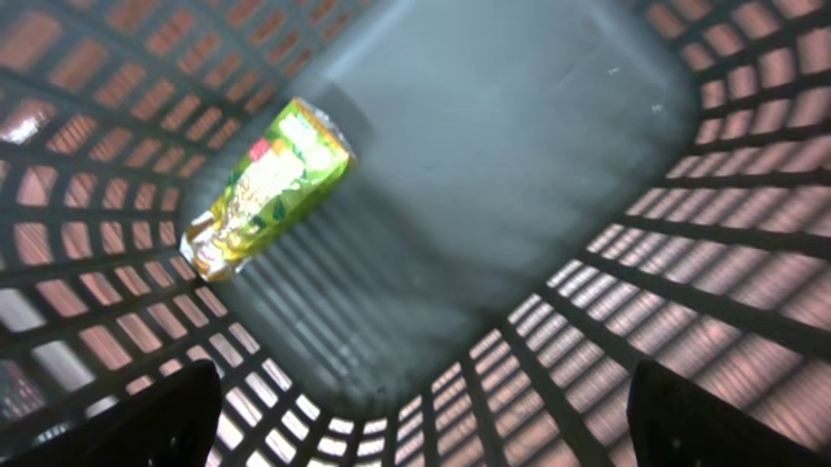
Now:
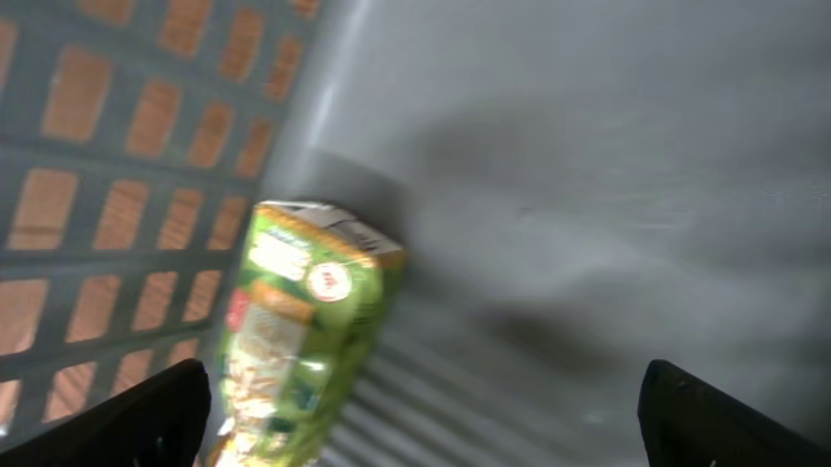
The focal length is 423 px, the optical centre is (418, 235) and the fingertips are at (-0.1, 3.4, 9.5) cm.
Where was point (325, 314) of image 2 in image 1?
[309, 174]
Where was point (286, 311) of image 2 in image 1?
[289, 163]
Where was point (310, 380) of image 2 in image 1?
[286, 204]
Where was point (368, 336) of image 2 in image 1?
[321, 197]
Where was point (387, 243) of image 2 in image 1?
[351, 151]
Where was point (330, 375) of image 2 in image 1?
[296, 206]
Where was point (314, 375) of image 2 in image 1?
[289, 202]
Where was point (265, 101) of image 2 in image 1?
[318, 42]
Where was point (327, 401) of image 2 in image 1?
[287, 220]
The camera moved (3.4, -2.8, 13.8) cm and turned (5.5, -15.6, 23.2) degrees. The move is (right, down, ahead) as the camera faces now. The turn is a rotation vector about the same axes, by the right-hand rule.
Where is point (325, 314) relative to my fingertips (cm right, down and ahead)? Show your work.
Match in image 1: (309, 174)
Lens distortion: small
Without the rotation = (309, 174) rotated by (-5.5, 15.6, -23.2) degrees = (417, 239)
Shift in x = 417 - 325 = 92 px
Pixels from centre = 417 - 418 = -1 px
Depth = (focal length * move right - pixels from centre * move ahead) / shift = (423 * 3.4 - (-1) * 13.8) / 92 = (1438.2 - (-13.8)) / 92 = 1452 / 92 = 15.8 cm
Right of the camera = (x - centre x) * depth / focal length = (325 - 418) * 15.8 / 423 = -3.5 cm
Down from the camera = (y - centre y) * depth / focal length = (314 - 235) * 15.8 / 423 = 3.0 cm
Offset = (right, down, depth) - fingertips = (-3.5, 3.0, 15.8) - (-0.1, 3.4, 9.5) = (-3.4, -0.4, 6.3) cm
Would the fingertips close on that exact spot? no
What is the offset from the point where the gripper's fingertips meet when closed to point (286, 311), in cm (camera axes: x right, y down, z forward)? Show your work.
Match in image 1: (289, 163)
Lens distortion: small
Without the rotation = (289, 163) rotated by (-5.5, 15.6, -23.2) degrees = (397, 237)
Shift in x = 397 - 286 = 111 px
Pixels from centre = 397 - 418 = -21 px
Depth = (focal length * move right - pixels from centre * move ahead) / shift = (423 * 3.4 - (-21) * 13.8) / 111 = (1438.2 - (-289.8)) / 111 = 1728 / 111 = 15.6 cm
Right of the camera = (x - centre x) * depth / focal length = (286 - 418) * 15.6 / 423 = -4.9 cm
Down from the camera = (y - centre y) * depth / focal length = (311 - 235) * 15.6 / 423 = 2.8 cm
Offset = (right, down, depth) - fingertips = (-4.9, 2.8, 15.6) - (-0.1, 3.4, 9.5) = (-4.8, -0.6, 6.1) cm
Would the fingertips close on that exact spot? no
